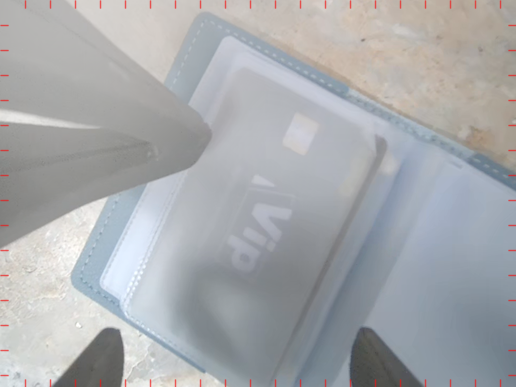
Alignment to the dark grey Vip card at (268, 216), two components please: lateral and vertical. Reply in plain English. It needs 0.014m right and 0.015m up.
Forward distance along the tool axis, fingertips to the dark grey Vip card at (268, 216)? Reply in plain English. Still 0.033m.
